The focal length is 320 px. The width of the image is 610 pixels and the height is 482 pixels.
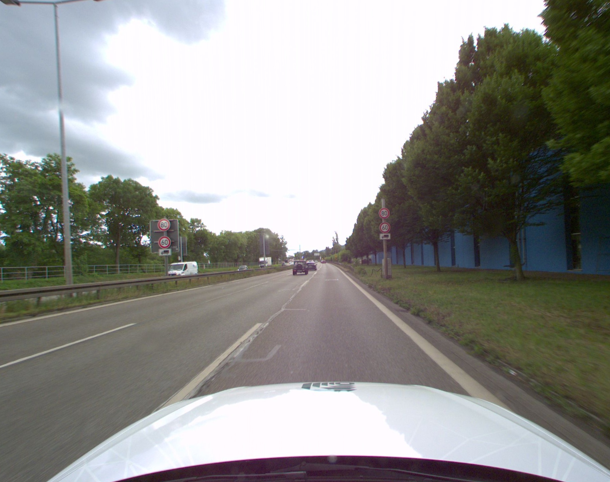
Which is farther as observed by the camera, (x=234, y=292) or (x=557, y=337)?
(x=234, y=292)

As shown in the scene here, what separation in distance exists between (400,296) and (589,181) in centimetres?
707

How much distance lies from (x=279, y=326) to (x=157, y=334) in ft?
8.56

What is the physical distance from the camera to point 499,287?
1236 centimetres

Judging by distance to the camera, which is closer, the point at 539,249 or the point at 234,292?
the point at 234,292

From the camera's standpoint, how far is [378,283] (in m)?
19.6

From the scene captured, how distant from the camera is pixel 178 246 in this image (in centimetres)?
2054

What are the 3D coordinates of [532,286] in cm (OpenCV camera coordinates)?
(907, 181, 1221)

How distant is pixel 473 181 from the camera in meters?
13.8

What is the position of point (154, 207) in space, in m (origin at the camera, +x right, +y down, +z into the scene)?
(-21.35, -4.57, 47.97)

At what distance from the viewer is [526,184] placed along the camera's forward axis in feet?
45.0

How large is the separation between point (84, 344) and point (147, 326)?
1606 mm

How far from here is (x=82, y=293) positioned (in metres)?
14.1

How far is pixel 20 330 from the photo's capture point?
316 inches

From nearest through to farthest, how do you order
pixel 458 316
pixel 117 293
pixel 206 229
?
pixel 458 316 < pixel 117 293 < pixel 206 229

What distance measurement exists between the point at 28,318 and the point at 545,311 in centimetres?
1385

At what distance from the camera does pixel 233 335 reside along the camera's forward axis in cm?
676

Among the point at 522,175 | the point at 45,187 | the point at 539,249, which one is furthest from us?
the point at 45,187

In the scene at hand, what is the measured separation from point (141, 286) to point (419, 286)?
44.9 ft

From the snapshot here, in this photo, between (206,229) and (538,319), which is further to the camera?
(206,229)

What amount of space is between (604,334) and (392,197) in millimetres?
23838

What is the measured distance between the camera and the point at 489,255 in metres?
29.6

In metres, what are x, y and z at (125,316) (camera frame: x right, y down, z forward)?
(-5.17, 2.19, 9.61)
